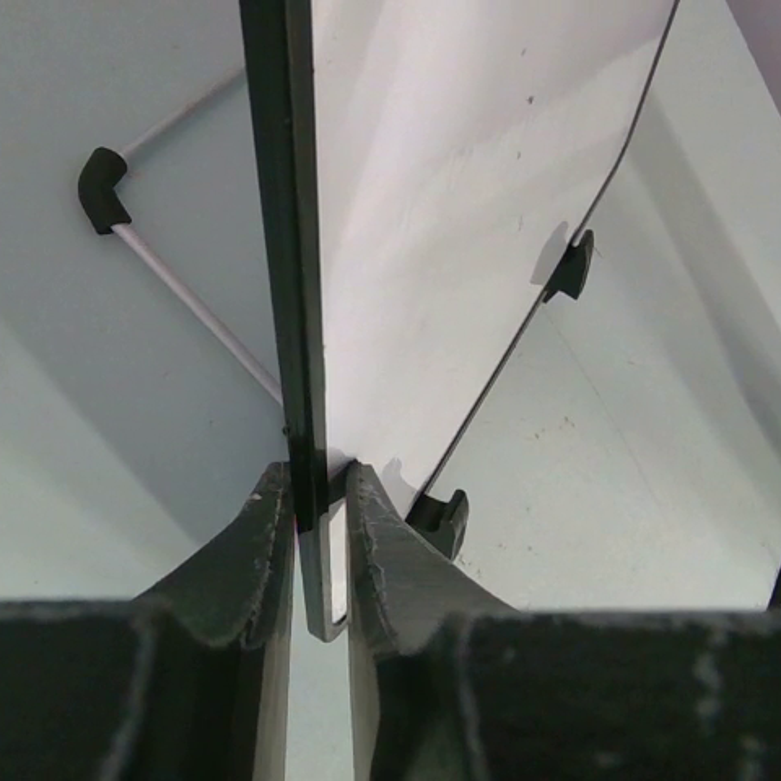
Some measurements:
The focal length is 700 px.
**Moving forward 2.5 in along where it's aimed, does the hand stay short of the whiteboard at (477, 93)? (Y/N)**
N

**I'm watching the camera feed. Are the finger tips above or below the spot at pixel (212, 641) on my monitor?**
above

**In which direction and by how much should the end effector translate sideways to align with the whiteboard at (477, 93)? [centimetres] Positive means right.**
2.9

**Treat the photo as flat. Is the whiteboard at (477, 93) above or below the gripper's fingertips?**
above

